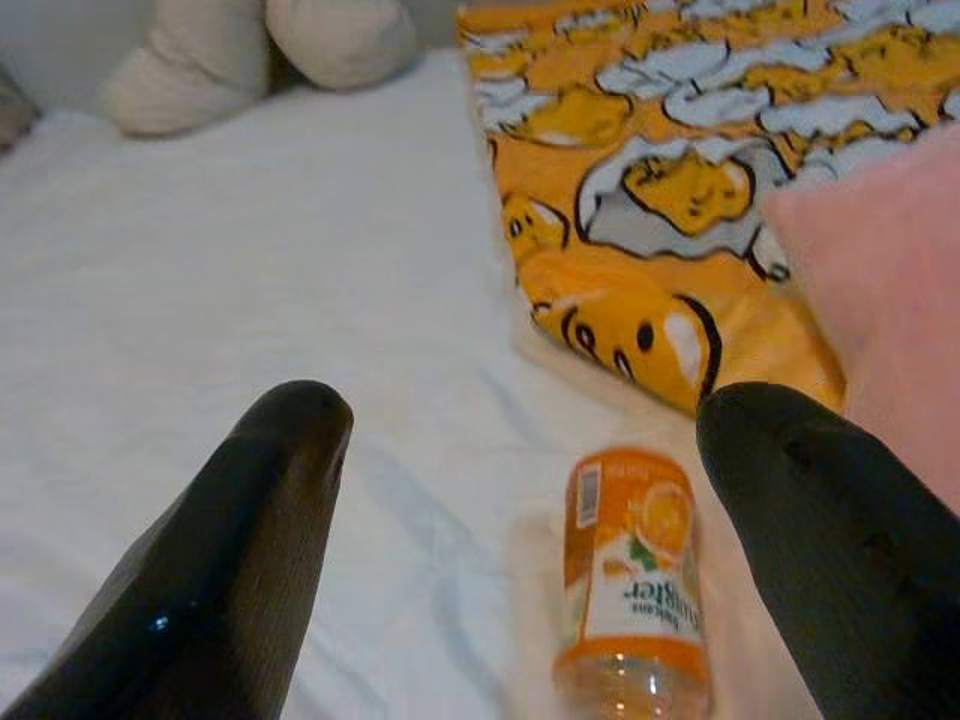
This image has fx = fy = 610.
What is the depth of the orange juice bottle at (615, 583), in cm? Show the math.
True size ≈ 5.0 cm
Edges: (563, 583), (698, 583)
Size in pixels = 698 - 563 = 135 px
Distance from the camera = focal length × true size / size in pixels = 610 × 5.0 / 135 = 22.6 cm
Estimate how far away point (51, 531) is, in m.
0.341
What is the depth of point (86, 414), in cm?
42.0
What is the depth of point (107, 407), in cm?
42.3
